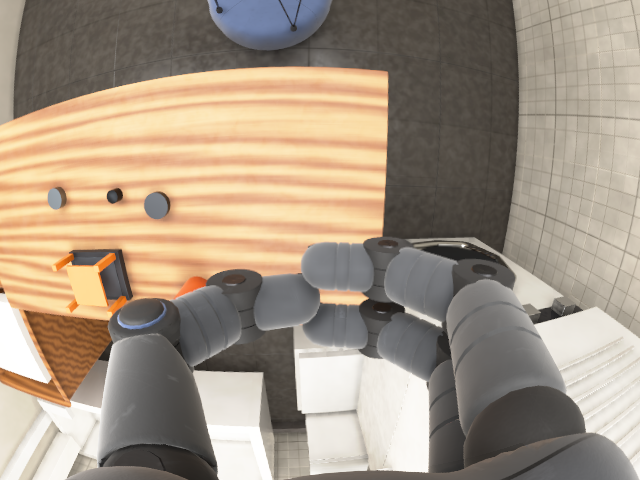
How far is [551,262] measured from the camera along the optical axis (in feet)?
3.954

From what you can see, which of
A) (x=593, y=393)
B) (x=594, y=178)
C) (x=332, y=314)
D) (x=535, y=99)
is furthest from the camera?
(x=535, y=99)

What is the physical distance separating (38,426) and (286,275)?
7.583ft

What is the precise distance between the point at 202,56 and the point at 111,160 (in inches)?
35.36

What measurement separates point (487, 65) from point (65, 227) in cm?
193.9

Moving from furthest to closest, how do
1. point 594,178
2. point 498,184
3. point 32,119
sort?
point 498,184 → point 594,178 → point 32,119

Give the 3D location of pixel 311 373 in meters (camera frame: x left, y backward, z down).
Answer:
(0.039, -1.272, 0.608)

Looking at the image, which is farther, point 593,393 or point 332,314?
point 593,393

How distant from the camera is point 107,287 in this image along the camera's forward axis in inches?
24.53

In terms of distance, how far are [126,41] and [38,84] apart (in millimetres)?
672

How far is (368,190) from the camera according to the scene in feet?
2.088

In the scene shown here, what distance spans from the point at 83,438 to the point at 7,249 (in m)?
1.838

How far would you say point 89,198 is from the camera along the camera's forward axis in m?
0.573

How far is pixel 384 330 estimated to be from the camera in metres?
0.119

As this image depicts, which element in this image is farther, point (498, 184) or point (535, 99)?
point (498, 184)

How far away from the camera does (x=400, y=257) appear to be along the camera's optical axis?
109mm

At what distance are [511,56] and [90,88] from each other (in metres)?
2.311

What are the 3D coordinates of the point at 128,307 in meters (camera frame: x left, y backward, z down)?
(0.064, -0.085, 0.023)

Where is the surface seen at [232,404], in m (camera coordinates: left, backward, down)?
(0.452, -1.342, 0.849)

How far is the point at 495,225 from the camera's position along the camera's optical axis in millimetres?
1565

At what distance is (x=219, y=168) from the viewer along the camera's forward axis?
23.25 inches

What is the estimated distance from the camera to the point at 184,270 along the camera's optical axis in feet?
2.152

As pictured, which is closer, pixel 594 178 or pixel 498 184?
pixel 594 178
